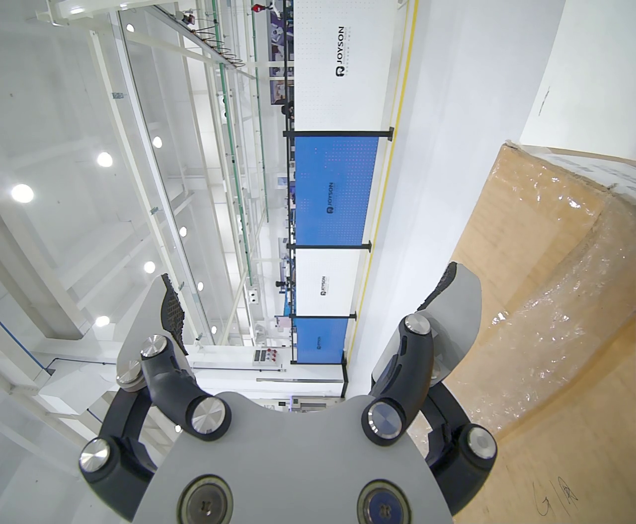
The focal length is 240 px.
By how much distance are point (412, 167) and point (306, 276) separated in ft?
6.94

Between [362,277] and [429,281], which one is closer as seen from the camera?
[429,281]

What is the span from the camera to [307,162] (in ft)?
8.96

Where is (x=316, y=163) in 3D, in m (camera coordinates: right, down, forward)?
(0.124, -1.093, 2.738)

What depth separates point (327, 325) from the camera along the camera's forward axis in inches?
168.80

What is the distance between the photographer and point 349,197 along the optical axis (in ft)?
9.74

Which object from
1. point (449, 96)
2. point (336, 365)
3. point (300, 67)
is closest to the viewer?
point (449, 96)

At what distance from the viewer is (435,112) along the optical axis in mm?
1728

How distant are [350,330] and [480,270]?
4.19m

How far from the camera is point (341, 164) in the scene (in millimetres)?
2750

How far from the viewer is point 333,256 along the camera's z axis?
3447 mm

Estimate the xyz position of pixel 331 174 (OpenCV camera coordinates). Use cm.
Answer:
(29.6, -98.5, 280.9)

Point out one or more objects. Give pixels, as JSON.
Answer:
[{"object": "taped box", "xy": [546, 308]}]

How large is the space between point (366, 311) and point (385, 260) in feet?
3.40

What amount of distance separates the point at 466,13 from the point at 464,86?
456mm

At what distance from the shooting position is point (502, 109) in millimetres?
1093

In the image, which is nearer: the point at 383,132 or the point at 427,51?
the point at 427,51

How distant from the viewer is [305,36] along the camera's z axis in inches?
82.88
